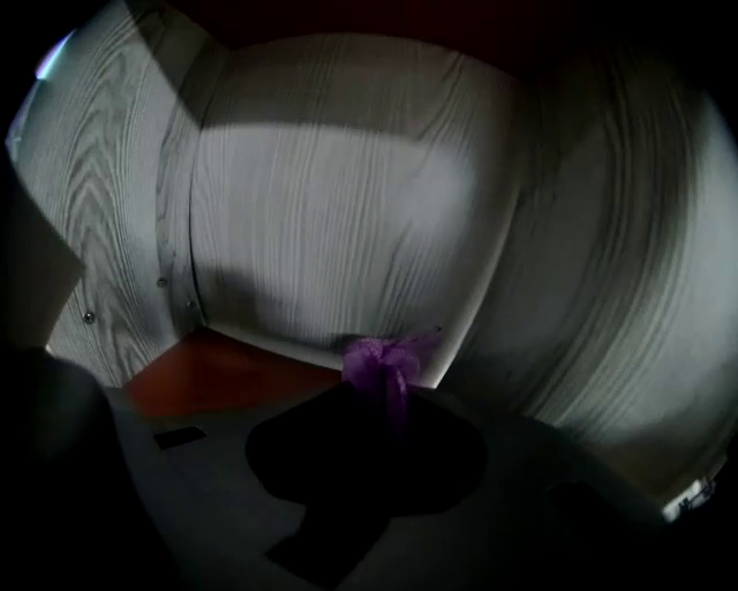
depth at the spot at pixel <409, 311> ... 5 inches
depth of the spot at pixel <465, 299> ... 5 inches
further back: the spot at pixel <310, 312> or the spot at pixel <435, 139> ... the spot at pixel <310, 312>
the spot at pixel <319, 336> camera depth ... 6 inches
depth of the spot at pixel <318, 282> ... 5 inches
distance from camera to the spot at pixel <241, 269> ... 5 inches
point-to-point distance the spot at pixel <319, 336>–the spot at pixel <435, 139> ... 6 inches
